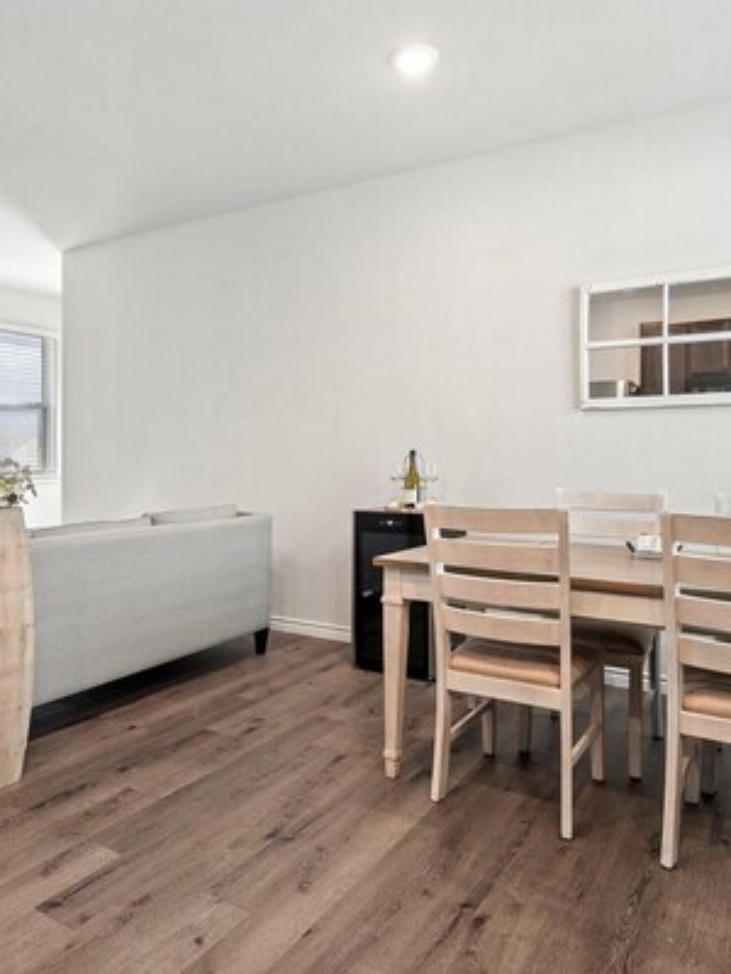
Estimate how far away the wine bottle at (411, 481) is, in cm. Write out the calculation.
Endpoints: (412, 449), (411, 508)
Real size ≈ 32.8 cm
Apparent size = √((412 − 411)² + (508 − 449)²) = 59 px
Focal length ≈ 700 px
Depth = focal length × real size / apparent size = 700 × 32.8 / 59 = 389.2 cm
